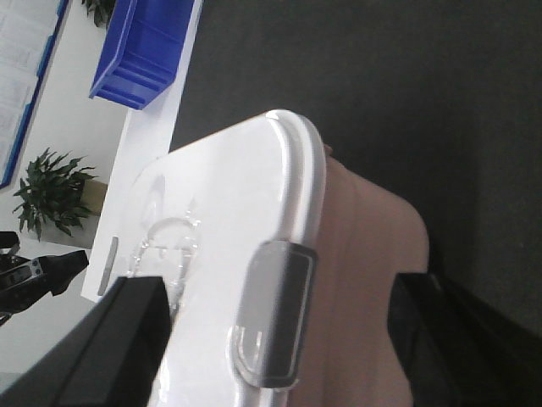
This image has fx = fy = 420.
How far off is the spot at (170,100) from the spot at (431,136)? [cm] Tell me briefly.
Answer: About 84.2 cm.
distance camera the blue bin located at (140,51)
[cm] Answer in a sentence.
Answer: It's 101.4 cm away.
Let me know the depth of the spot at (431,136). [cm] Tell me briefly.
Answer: Approximately 31.6 cm.
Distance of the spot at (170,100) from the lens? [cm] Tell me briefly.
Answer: Roughly 105.0 cm.
